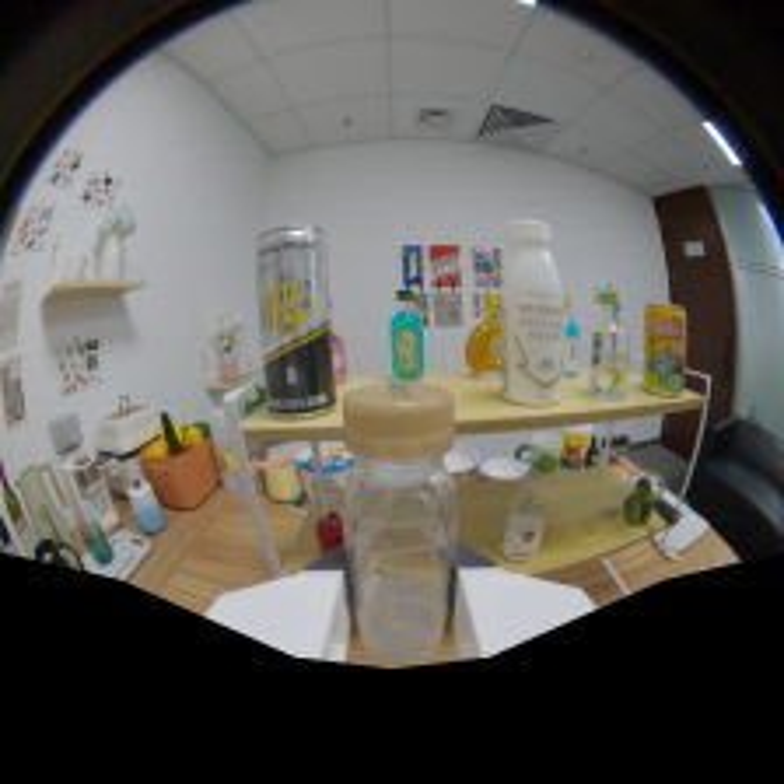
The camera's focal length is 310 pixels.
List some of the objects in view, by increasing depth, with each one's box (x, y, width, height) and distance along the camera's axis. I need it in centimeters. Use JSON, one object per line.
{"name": "black and silver can", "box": [256, 228, 80, 188], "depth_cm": 19.0}
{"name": "white milk bottle", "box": [504, 220, 60, 186], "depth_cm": 19.8}
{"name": "clear glass bottle", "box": [592, 287, 38, 112], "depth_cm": 20.9}
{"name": "clear glass bottle", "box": [500, 469, 46, 95], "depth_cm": 24.7}
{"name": "clear glass bottle", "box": [564, 298, 17, 80], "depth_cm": 30.6}
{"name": "teal glass bottle", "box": [392, 290, 32, 92], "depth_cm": 31.4}
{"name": "clear glass bottle", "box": [466, 294, 38, 84], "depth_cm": 32.1}
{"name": "orange basket", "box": [140, 438, 80, 73], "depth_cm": 56.7}
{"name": "white bowl", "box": [480, 458, 48, 22], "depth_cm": 71.1}

